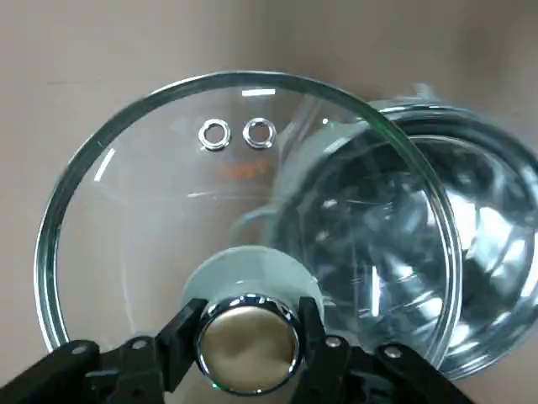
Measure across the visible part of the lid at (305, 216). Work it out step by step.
True size ≈ 23.5 cm
Opposite edges: (48, 206), (454, 223)
Apparent size = √((454 - 48)² + (223 - 206)²) = 406 px
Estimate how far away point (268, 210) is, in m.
0.29
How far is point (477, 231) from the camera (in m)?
0.29
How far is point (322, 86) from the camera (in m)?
0.19
